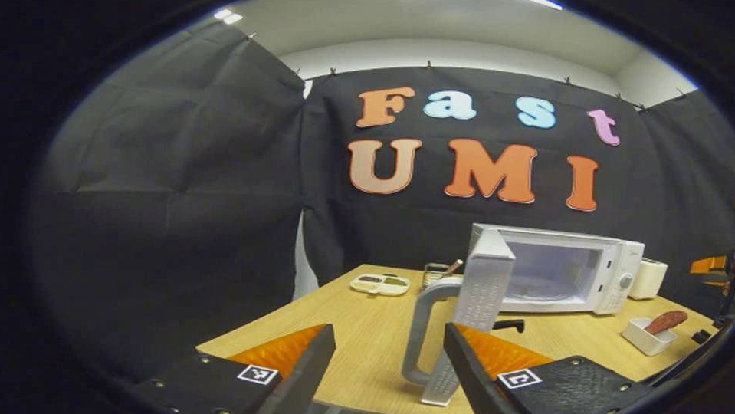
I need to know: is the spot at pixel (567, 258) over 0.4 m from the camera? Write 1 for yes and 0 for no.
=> 1
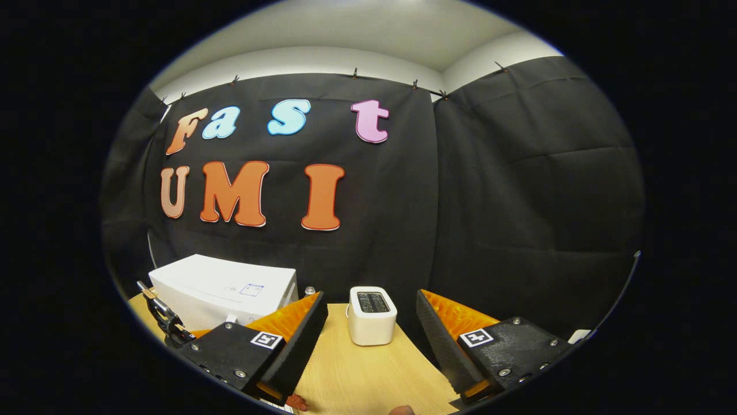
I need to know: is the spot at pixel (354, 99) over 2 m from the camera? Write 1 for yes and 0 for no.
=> 0
